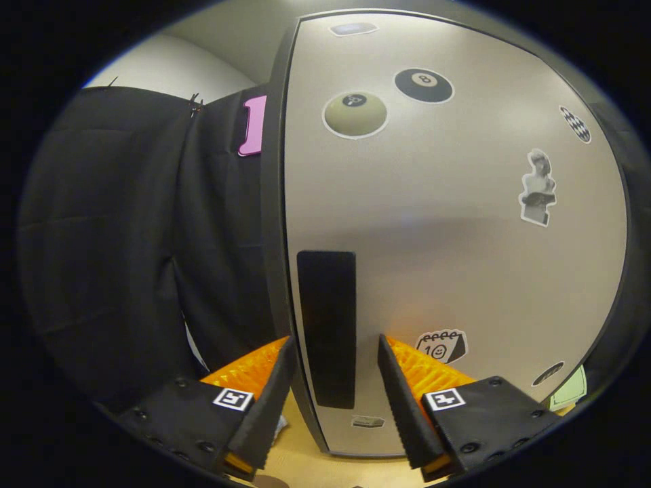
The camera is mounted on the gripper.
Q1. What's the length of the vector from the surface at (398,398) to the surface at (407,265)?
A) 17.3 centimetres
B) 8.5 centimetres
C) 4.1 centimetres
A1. B

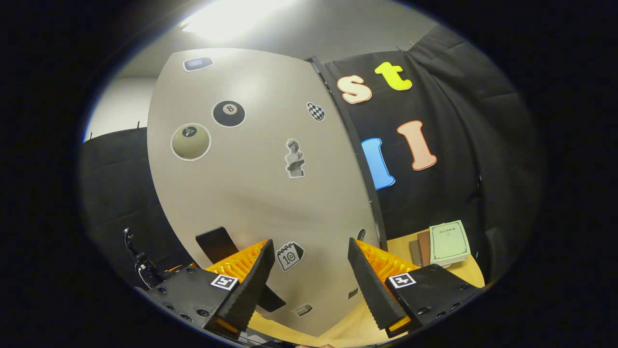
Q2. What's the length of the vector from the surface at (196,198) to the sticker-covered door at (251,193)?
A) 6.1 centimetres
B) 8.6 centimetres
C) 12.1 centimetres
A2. A

